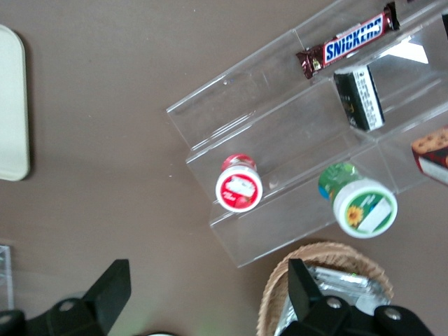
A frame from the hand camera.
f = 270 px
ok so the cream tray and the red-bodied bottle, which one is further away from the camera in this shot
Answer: the cream tray
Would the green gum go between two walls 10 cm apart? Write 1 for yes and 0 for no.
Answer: 1
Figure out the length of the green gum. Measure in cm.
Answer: 9.2 cm
